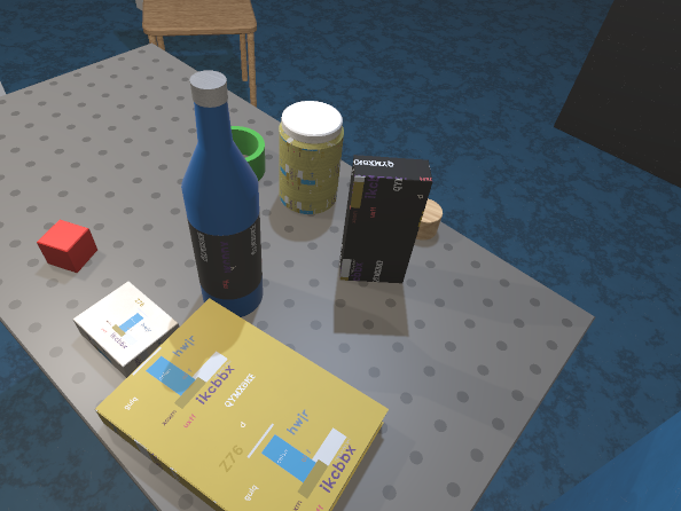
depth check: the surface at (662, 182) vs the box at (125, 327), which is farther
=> surface at (662, 182)
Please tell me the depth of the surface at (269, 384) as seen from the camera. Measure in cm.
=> 53
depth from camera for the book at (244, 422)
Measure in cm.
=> 50
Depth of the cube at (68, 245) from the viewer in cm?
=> 62
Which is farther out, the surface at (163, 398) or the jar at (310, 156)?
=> jar at (310, 156)
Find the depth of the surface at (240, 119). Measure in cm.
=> 89
